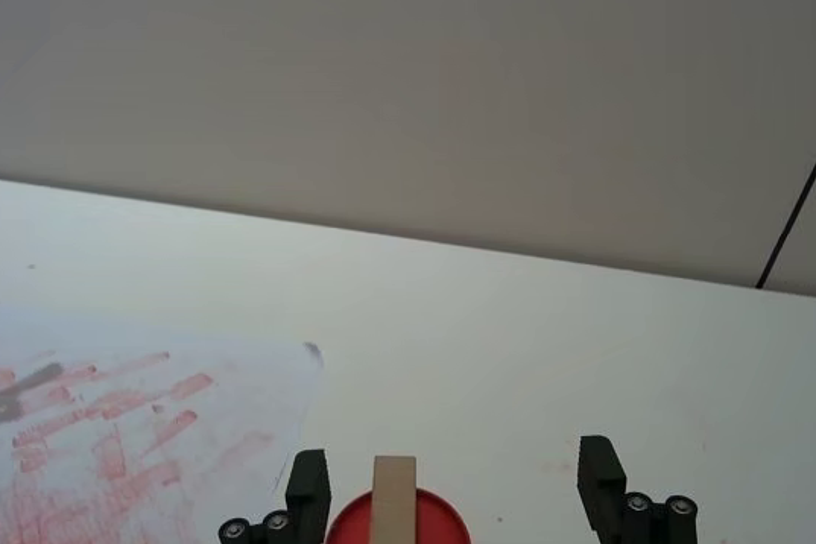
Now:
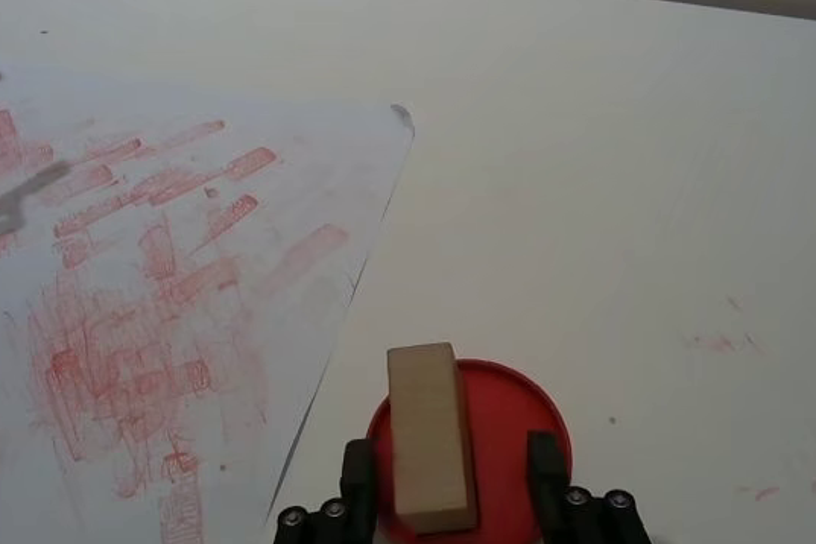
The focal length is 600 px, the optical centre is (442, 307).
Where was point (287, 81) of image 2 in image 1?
[221, 323]
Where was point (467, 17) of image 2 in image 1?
[359, 280]
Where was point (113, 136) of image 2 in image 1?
[70, 363]
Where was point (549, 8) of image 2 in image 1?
[417, 275]
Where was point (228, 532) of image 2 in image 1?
out of view
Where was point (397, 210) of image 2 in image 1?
[310, 420]
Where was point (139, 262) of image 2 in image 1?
[92, 465]
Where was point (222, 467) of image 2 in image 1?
out of view
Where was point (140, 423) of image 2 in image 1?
out of view
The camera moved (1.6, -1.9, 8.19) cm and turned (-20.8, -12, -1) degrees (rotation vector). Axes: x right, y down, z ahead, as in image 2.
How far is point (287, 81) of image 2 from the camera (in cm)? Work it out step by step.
Match in image 1: (221, 323)
Lens distortion: small
Corrected for the turn = (221, 323) rotated by (20.8, 12, 1) degrees = (350, 99)
Parallax in x = 350 - 287 = 63 px
Pixels from centre = 350 - 442 = -92 px
Depth = (focal length * move right - pixels from centre * move ahead) / parallax = (600 * 1.6 - (-92) * 8.19) / 63 = (960 - (-753.48)) / 63 = 1713.48 / 63 = 27.2 cm
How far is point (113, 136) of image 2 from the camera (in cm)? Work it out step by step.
Match in image 1: (70, 363)
Lens distortion: small
Corrected for the turn = (70, 363) rotated by (20.8, 12, 1) degrees = (219, 140)
Parallax in x = 219 - 113 = 106 px
Pixels from centre = 219 - 442 = -223 px
Depth = (focal length * move right - pixels from centre * move ahead) / parallax = (600 * 1.6 - (-223) * 8.19) / 106 = (960 - (-1826.37)) / 106 = 2786.37 / 106 = 26.3 cm
